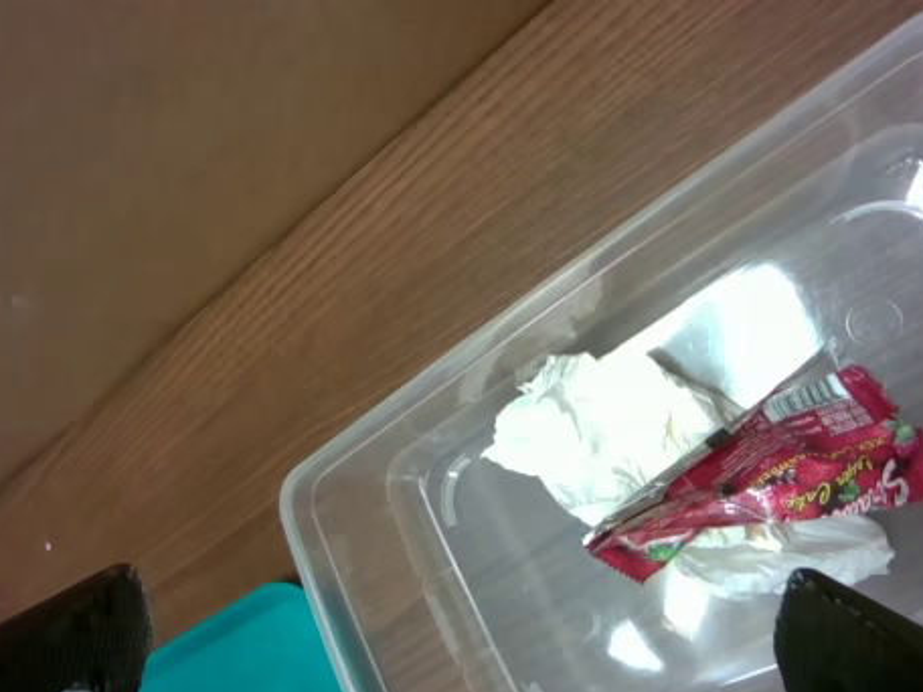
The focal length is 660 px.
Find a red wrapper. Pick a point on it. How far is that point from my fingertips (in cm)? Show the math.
Where the fingertips would meet: at (458, 602), depth ≈ 9.5 cm
Red wrapper: at (822, 456), depth ≈ 24.7 cm
Forward = object depth - fingertip depth = 24.7 - 9.5 = 15.2 cm
Right of the fingertips ≈ 13.8 cm
Down from the fingertips ≈ 0.1 cm
Distance = √(forward² + right² + down²) = √(15.2² + 13.8² + 0.1²) = 20.5 cm
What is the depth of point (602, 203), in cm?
34.6
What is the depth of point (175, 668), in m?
0.47
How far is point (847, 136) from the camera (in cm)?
24.7
